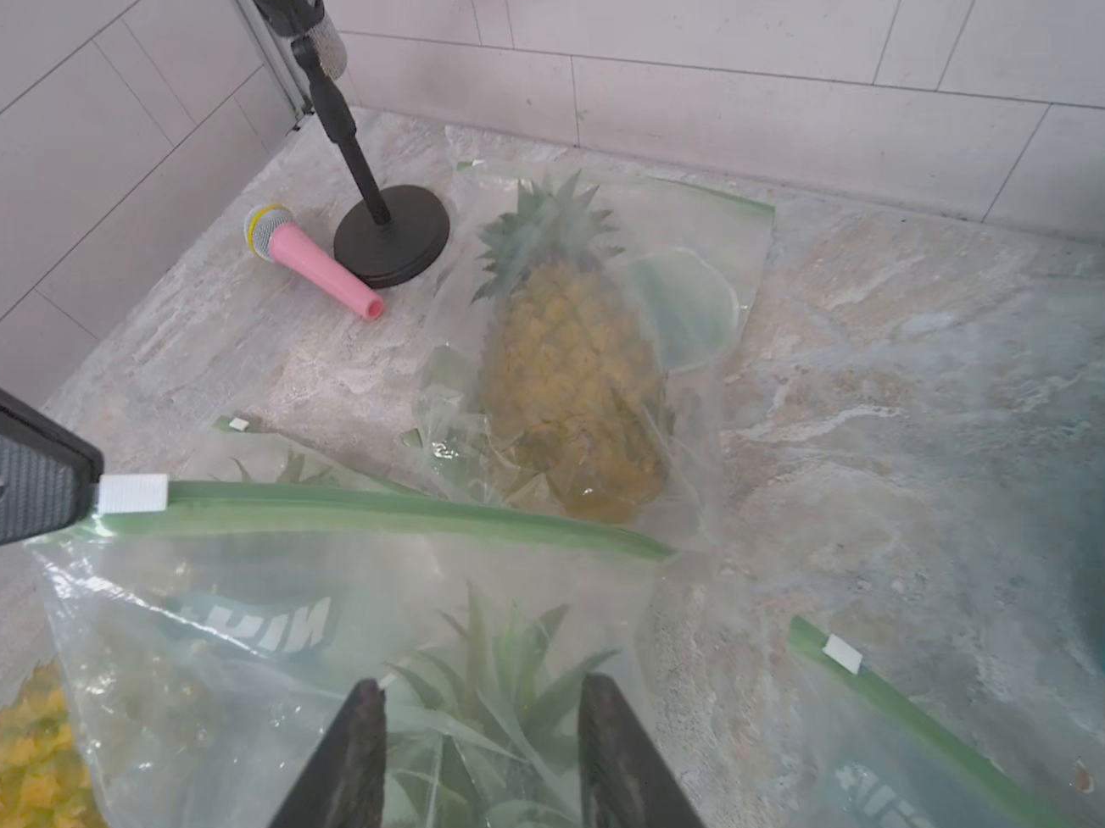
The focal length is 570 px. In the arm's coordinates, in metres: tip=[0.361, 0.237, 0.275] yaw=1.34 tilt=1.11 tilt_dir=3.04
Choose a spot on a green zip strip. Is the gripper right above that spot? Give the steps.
Green zip strip: at (972, 771)
Spot straight below the gripper: (607, 786)
Error right in the image ≈ 0.169 m
Error up in the image ≈ 0.005 m
Image right, in the arm's axes = (cos(yaw), sin(yaw)) = (cos(1.34), sin(1.34)) = (0.229, 0.973)
Image up, in the arm's axes = (-sin(yaw), cos(yaw)) = (-0.973, 0.229)
Move = error right × image right + error up × image up = 0.169 × (0.229, 0.973) + 0.005 × (-0.973, 0.229) = (0.034, 0.166) m
Goal = tip + move = (0.361, 0.237) + (0.034, 0.166) = (0.395, 0.403) m
Distance to move = √(0.034² + 0.166²) = 0.169 m
Lined up (within 0.02 m)? 0.169 ≥ 0.02, so no
